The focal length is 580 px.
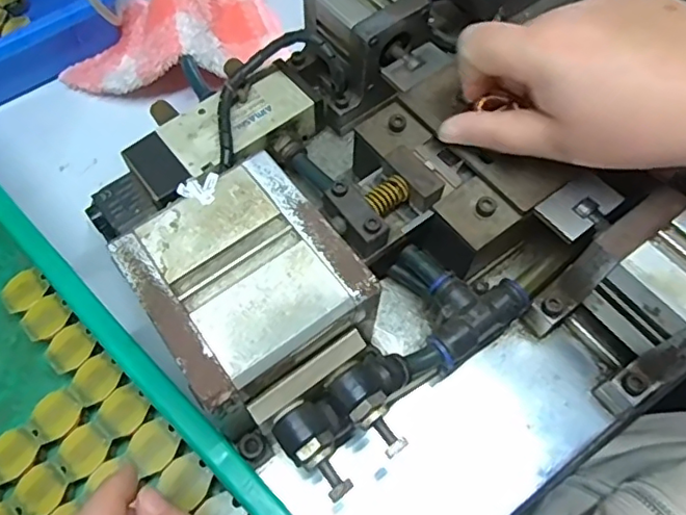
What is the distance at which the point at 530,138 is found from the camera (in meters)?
0.290

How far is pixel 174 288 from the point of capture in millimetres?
253

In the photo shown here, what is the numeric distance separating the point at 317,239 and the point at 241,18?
0.320m

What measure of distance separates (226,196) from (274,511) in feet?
0.479

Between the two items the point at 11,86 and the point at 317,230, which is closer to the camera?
the point at 317,230

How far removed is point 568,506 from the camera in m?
0.360

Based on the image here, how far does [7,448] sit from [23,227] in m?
0.129

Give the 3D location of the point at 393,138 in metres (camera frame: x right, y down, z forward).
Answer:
(0.028, -0.070, 0.338)

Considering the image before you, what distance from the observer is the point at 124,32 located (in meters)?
0.485

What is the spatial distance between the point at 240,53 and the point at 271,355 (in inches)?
12.71

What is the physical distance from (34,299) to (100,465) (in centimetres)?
11.8

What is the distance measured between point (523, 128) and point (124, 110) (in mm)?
336

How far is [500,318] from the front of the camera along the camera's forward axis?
31.5 centimetres

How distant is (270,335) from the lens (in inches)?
9.62

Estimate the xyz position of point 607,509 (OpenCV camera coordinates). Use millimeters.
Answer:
(123, 117, 303)

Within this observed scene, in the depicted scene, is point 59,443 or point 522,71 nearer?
point 522,71

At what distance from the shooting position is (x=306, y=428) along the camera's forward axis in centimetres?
26.8

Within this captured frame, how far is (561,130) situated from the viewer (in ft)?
0.910

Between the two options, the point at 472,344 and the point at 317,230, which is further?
the point at 472,344

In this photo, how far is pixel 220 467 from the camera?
0.279 metres

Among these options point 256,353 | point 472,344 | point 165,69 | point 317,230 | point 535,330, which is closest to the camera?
point 256,353

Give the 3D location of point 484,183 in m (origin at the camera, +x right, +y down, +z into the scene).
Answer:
(0.075, -0.041, 0.323)

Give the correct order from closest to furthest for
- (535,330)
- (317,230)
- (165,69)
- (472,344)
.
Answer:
1. (317,230)
2. (472,344)
3. (535,330)
4. (165,69)
